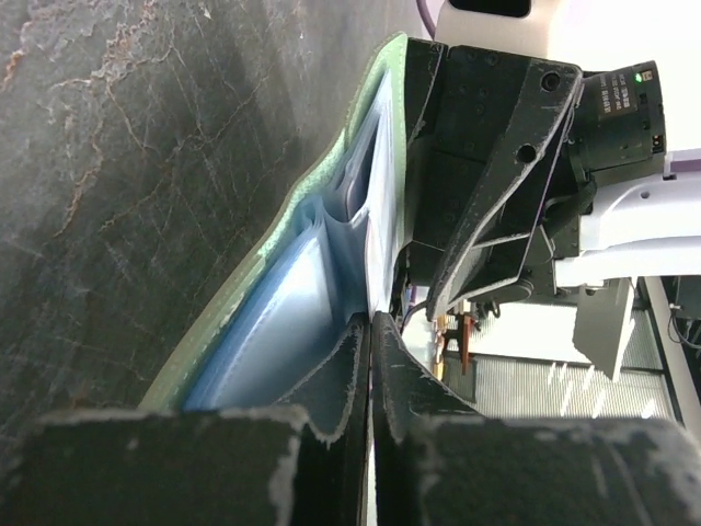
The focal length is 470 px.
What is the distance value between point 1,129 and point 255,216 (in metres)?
0.099

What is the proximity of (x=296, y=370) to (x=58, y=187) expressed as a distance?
0.256 feet

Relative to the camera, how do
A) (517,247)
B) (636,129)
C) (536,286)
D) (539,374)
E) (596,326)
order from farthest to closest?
(539,374), (596,326), (536,286), (636,129), (517,247)

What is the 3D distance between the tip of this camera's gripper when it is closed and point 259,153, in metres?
0.082

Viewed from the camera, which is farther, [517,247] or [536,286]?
[536,286]

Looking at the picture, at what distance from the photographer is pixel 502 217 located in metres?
0.220

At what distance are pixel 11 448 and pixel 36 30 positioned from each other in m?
0.081

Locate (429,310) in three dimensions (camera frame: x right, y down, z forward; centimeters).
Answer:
(3.1, 1.8, 18.1)

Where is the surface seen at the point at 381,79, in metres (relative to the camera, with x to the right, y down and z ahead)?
(0.010, -0.058, 0.149)

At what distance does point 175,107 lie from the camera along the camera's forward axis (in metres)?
0.136

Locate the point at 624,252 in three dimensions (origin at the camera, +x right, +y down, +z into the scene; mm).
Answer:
(216, -8, 358)

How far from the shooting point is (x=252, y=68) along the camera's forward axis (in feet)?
0.576

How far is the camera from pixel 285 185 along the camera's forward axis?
0.210m

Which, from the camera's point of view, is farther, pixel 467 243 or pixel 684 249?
pixel 684 249

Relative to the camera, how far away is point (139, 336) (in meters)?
0.127

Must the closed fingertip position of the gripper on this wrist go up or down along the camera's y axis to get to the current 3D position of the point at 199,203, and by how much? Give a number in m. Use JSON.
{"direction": "up", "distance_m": 0.038}

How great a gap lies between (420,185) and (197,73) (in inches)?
4.79

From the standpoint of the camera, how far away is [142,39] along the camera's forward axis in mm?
122

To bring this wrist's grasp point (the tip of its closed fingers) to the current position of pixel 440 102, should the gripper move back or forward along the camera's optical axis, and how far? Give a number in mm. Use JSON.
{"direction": "forward", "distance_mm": 76}

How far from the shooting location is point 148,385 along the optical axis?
13.1 centimetres

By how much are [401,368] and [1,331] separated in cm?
7.6

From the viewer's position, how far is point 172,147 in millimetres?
135

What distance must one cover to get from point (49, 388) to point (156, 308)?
0.035 m

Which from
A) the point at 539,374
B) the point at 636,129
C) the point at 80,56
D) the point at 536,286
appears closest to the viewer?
the point at 80,56

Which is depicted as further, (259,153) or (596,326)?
(596,326)

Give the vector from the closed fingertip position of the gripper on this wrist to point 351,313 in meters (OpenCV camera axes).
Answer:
(-0.006, -0.002, 0.007)

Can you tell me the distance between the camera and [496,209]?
191 millimetres
